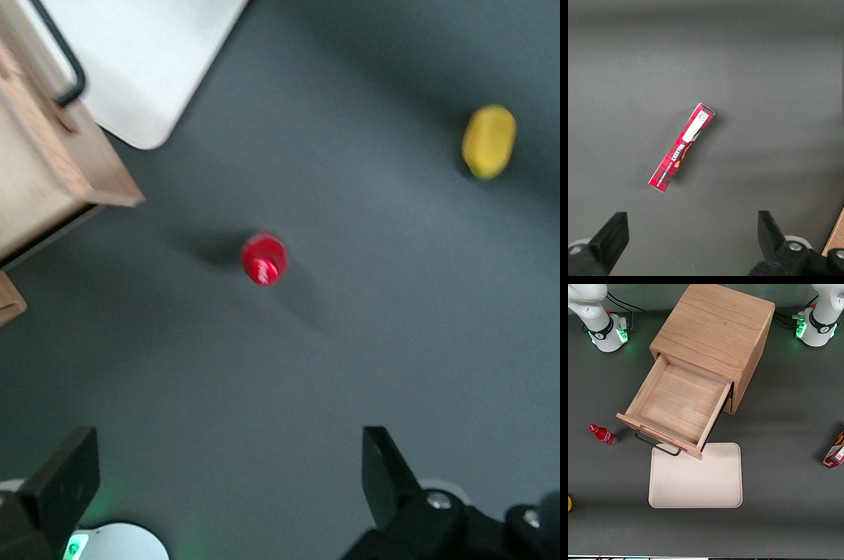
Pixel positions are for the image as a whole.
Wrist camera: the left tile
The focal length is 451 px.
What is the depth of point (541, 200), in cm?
60.2
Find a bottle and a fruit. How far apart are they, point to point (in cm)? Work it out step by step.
Bottle: pixel (264, 259), depth ≈ 45.5 cm
Fruit: pixel (490, 141), depth ≈ 55.5 cm
Offset in the image plane ≈ 32.2 cm
Depth offset = 55.5 - 45.5 = 10.0 cm
Distance = √(offset in the image plane² + depth offset²) = √(32.2² + 10.0²) = 33.7 cm
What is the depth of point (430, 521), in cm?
8.9
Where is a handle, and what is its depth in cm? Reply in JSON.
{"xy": [78, 75], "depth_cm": 34.0}
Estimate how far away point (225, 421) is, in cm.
67.4
